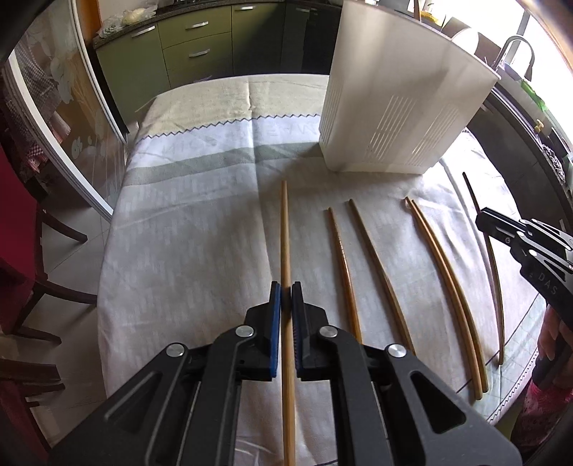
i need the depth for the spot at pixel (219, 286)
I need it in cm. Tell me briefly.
The spot at pixel (219, 286) lies at roughly 15.4 centimeters from the camera.
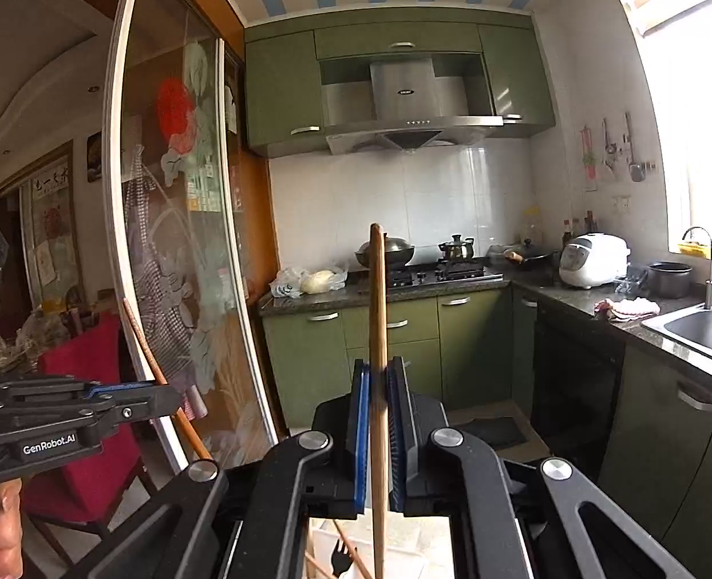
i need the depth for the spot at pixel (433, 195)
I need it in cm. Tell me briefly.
The spot at pixel (433, 195) lies at roughly 214.0 centimeters from the camera.
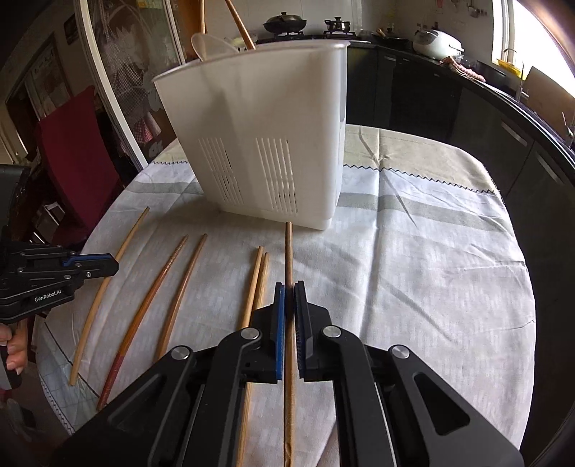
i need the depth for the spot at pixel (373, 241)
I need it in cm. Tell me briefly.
The spot at pixel (373, 241) lies at roughly 19.3 centimeters from the camera.
